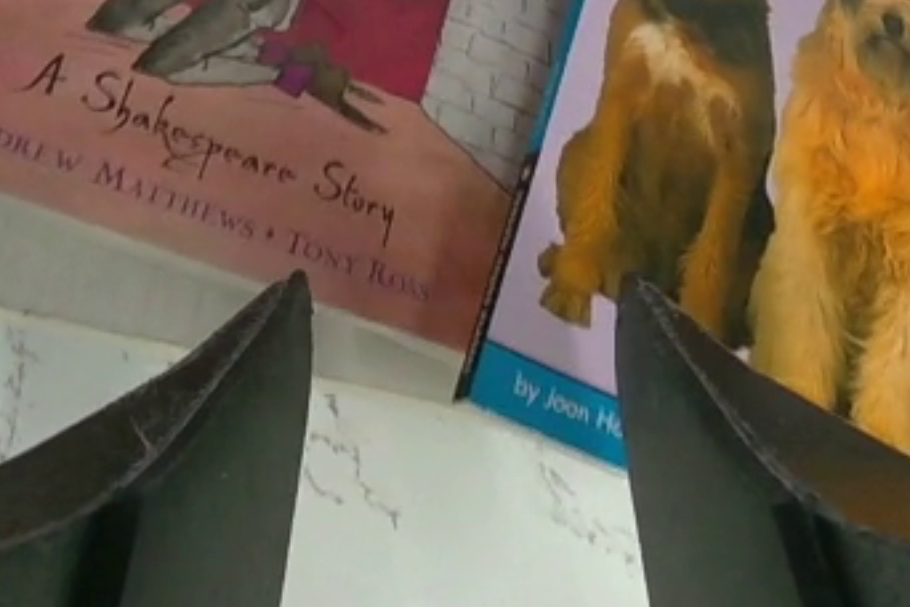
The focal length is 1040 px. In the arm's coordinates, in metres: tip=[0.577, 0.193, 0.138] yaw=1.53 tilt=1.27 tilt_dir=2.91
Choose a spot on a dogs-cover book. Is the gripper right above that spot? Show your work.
Dogs-cover book: pixel (818, 121)
Spot straight below the gripper: (333, 355)
Offset right in the picture ≈ 0.101 m
Offset up in the picture ≈ 0.056 m
Picture right, in the arm's axes = (cos(yaw), sin(yaw)) = (cos(1.53), sin(1.53)) = (0.041, 0.999)
Picture up, in the arm's axes = (-sin(yaw), cos(yaw)) = (-0.999, 0.041)
Move = offset right × picture right + offset up × picture up = 0.101 × (0.041, 0.999) + 0.056 × (-0.999, 0.041) = (-0.052, 0.103) m
Goal = tip + move = (0.577, 0.193) + (-0.052, 0.103) = (0.525, 0.296) m
Length of the move = √((-0.052)² + 0.103²) = 0.115 m
Lined up (within 0.02 m)? 0.115 ≥ 0.02, so no
